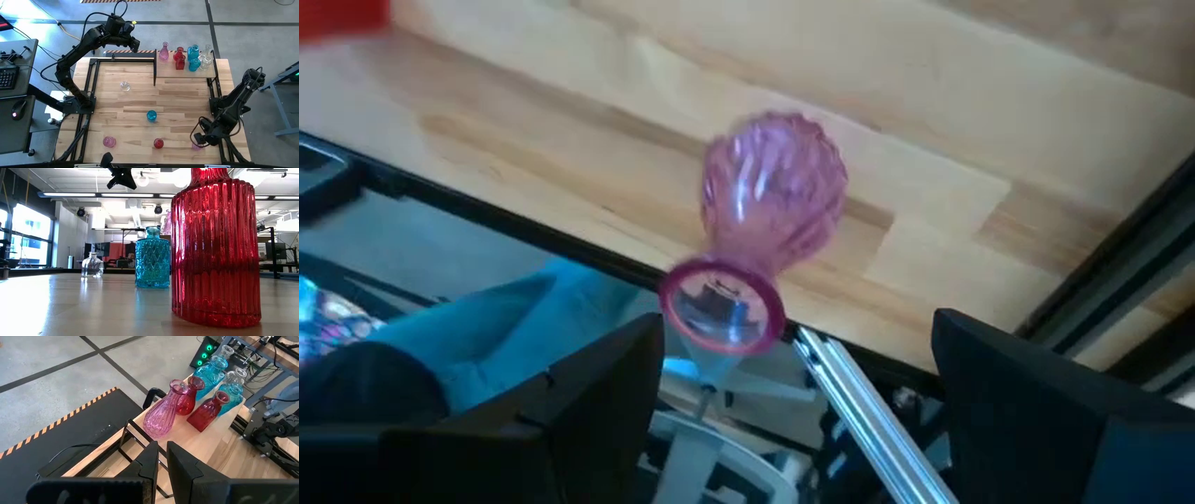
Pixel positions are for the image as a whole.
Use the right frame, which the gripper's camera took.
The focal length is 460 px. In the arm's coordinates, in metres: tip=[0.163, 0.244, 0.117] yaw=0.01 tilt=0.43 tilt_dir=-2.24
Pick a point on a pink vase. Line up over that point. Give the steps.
Pink vase: at (768, 211)
Spot straight below the gripper: (858, 122)
Offset right in the image ≈ -0.021 m
Offset up in the image ≈ -0.004 m
Image right, in the arm's axes = (cos(yaw), sin(yaw)) = (cos(0.01), sin(0.01)) = (1.000, 0.010)
Image up, in the arm's axes = (-sin(yaw), cos(yaw)) = (-0.010, 1.000)
Move = offset right × image right + offset up × image up = -0.021 × (1.000, 0.010) + (-0.004) × (-0.010, 1.000) = (-0.021, -0.004) m
Goal = tip + move = (0.163, 0.244) + (-0.021, -0.004) = (0.142, 0.240) m
Distance to move = √((-0.021)² + (-0.004)²) = 0.021 m
Lined up before the move (within 0.02 m)? 0.021 ≥ 0.02, so no
